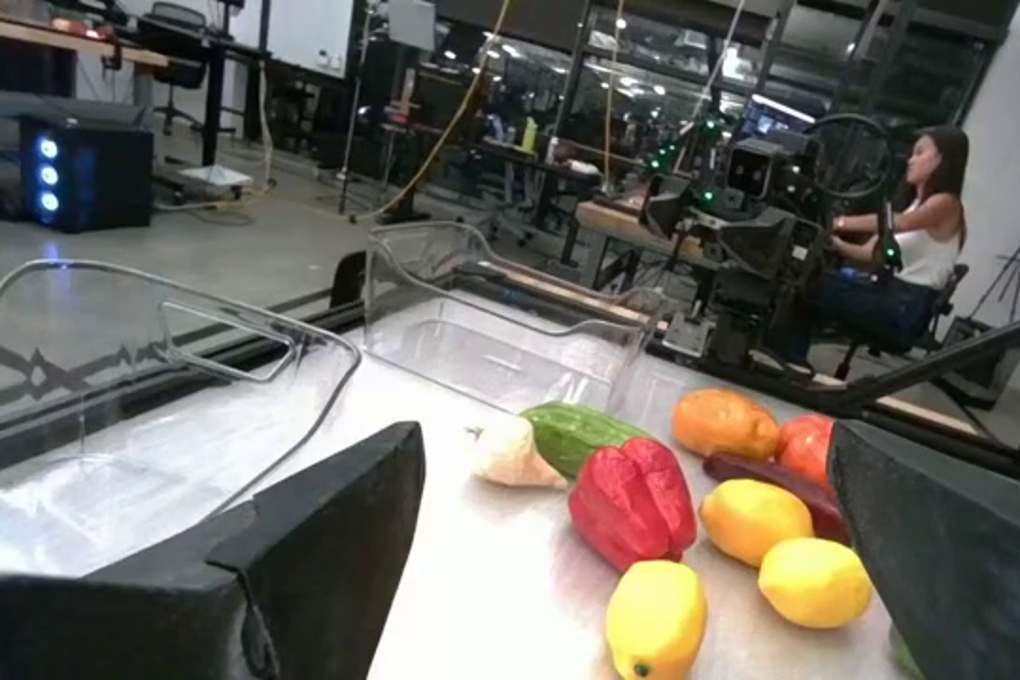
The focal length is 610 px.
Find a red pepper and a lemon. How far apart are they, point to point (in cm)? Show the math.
Red pepper: at (629, 499), depth ≈ 35.5 cm
Lemon: at (815, 582), depth ≈ 34.7 cm
Gap across the image ≈ 11.5 cm
Depth gap = 35.5 - 34.7 = 0.8 cm
Total distance = √(gap across the image² + depth gap²) = √(11.5² + 0.8²) = 11.5 cm
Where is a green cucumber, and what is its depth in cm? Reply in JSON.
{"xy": [575, 427], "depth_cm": 44.2}
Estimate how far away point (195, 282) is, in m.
2.65
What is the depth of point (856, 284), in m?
2.43
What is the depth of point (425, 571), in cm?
32.3
